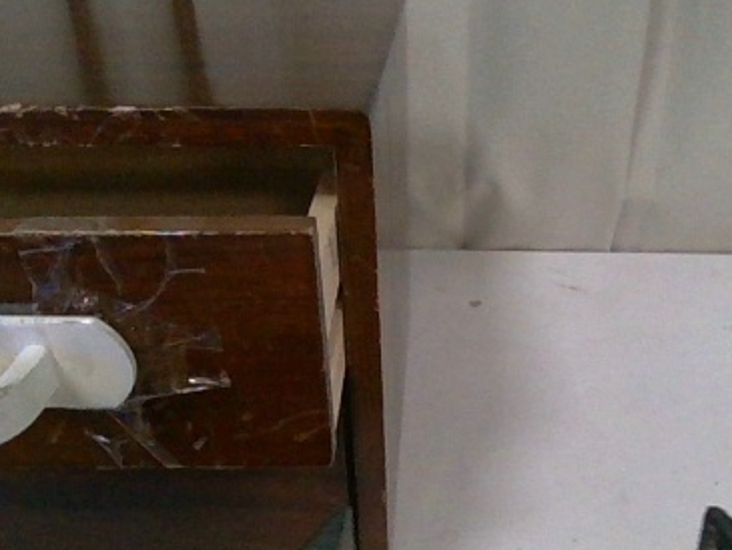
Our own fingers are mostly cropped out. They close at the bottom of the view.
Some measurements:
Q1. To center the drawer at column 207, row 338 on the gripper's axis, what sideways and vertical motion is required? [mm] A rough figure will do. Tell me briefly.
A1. Move 74 millimeters to the left and 39 millimeters down.

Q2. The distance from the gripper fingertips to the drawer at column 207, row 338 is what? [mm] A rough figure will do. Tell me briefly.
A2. Around 143 millimeters to the drawer at column 207, row 338.

